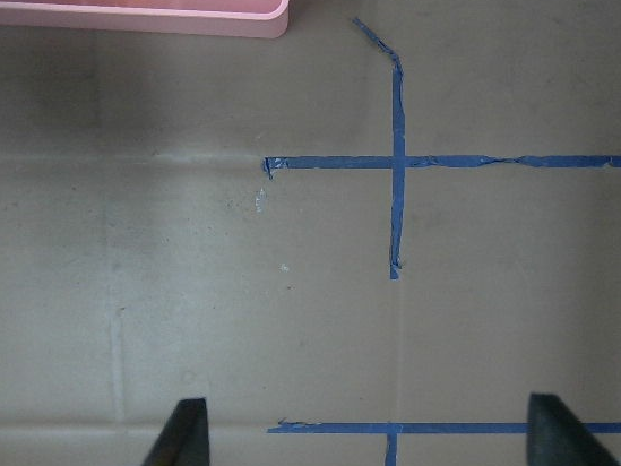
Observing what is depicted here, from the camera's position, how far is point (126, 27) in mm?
416

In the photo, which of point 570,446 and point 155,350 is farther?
point 155,350

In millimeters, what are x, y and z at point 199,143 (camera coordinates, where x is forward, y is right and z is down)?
(446, -94, -76)

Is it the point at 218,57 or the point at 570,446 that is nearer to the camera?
the point at 570,446

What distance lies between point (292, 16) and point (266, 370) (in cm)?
30.5

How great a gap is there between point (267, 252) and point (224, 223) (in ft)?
0.15

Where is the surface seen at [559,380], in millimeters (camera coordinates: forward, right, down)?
(467, 222, 132)

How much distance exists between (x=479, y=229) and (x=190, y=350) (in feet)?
0.90

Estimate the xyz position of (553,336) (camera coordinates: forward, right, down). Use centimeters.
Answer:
(46.1, 21.5, 9.2)

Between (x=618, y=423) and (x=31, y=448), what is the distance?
0.54 meters

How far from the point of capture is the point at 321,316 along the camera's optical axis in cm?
46.5

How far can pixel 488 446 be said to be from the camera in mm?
479

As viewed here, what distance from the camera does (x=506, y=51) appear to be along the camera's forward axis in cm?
42.5

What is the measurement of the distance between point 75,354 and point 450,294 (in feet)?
1.11

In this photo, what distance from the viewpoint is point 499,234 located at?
44.9 centimetres

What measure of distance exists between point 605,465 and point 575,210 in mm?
378

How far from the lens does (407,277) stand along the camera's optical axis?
0.46m

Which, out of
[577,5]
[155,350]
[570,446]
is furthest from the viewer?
[155,350]

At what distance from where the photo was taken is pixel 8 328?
1.563 ft

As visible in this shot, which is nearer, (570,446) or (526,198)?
(570,446)

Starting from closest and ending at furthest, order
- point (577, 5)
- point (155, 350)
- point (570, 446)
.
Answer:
point (570, 446), point (577, 5), point (155, 350)

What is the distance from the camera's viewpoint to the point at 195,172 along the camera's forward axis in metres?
0.45

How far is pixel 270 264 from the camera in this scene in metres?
0.46
